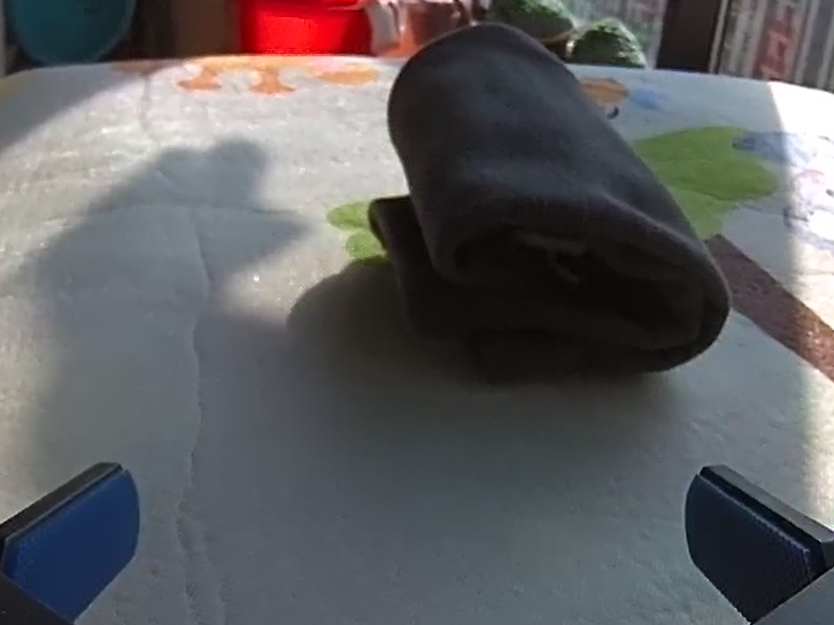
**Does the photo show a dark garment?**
yes

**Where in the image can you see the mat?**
(131, 402)

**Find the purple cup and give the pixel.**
There isn't a purple cup in this view.

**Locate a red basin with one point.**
(298, 12)

